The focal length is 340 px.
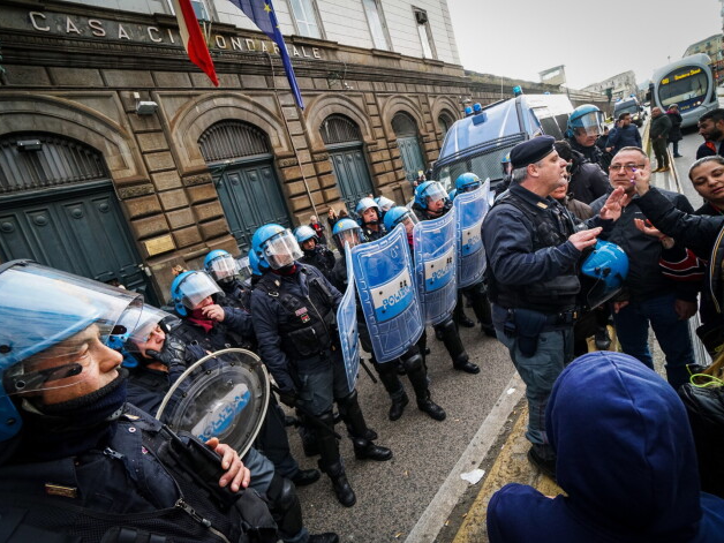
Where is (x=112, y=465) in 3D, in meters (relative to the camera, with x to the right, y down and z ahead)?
(-0.76, 0.59, 1.03)

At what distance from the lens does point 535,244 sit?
2.16m

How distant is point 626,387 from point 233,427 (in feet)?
5.68

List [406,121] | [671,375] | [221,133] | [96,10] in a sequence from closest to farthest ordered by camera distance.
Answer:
[671,375] → [96,10] → [221,133] → [406,121]

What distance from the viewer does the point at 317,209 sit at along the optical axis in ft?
34.0

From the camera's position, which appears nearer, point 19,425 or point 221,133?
point 19,425

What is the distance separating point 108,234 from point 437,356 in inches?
259

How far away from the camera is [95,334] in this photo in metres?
1.08

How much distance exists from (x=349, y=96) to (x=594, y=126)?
28.3 ft

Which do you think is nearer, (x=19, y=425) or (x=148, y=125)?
(x=19, y=425)

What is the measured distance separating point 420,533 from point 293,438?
1.88m

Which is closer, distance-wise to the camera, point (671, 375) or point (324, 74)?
point (671, 375)

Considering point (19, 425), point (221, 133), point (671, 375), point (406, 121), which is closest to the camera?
point (19, 425)

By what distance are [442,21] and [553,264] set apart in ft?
68.2

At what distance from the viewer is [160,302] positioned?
6964 mm

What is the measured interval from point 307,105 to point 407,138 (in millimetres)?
5734

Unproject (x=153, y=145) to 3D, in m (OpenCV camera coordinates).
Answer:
(-4.35, -2.63, 7.08)

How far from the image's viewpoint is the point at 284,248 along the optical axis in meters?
2.72

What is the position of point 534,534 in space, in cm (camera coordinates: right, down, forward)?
(45, 68, 90)

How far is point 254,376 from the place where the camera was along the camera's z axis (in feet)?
6.29

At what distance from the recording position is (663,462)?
0.72m

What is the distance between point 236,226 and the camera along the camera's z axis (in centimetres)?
873

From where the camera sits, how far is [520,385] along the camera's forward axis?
3.21 meters
